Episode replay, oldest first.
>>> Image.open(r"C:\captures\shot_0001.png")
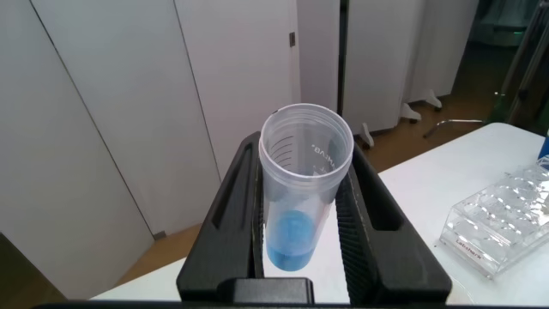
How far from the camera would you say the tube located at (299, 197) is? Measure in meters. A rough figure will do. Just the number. 0.10
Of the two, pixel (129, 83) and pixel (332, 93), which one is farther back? pixel (332, 93)
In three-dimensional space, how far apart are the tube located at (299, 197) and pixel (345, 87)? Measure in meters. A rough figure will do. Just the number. 1.69
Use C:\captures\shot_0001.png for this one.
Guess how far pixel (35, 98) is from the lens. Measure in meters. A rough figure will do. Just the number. 0.85
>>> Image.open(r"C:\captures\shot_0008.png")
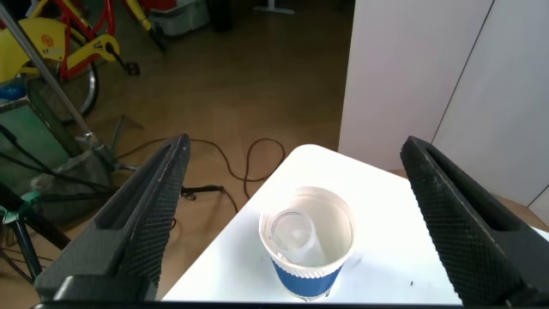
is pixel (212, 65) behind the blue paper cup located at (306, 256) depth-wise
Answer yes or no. yes
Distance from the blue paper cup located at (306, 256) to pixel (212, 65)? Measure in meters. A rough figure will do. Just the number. 2.27
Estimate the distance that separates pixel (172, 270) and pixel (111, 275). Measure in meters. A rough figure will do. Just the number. 1.16
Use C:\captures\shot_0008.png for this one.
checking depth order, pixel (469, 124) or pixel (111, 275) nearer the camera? pixel (111, 275)
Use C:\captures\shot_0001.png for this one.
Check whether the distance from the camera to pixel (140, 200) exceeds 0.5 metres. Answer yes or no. yes
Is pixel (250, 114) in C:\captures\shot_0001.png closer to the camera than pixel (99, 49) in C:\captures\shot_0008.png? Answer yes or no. yes
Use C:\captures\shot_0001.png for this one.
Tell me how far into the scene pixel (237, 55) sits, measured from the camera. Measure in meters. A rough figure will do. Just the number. 0.98
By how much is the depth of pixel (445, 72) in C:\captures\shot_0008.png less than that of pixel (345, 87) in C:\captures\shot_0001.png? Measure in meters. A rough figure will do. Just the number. 0.73
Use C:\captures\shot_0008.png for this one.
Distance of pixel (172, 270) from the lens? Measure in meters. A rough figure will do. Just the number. 1.08
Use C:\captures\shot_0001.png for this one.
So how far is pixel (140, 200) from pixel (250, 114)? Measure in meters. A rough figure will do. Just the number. 0.66
